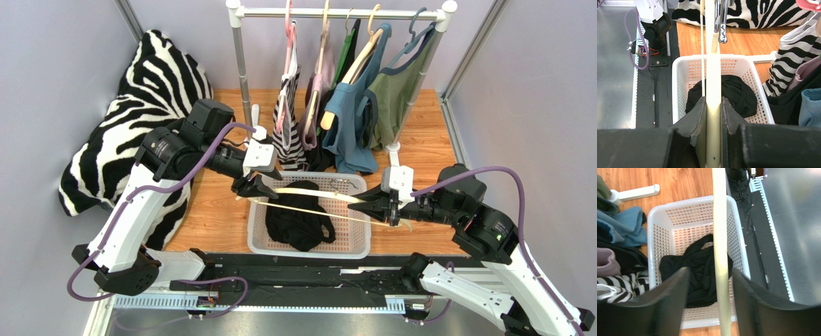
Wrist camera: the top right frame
Range to the basket at pixel <677, 87>? Roughly is fine.

44 centimeters

how far point <772, 51> from the basket at pixel <677, 87>
Roughly is fine.

45 centimeters

Tell me which of point <772, 51> and point <668, 110> sits nearer to the lens.

point <668, 110>

whats closer to the camera point <652, 104> or point <808, 77>

point <808, 77>

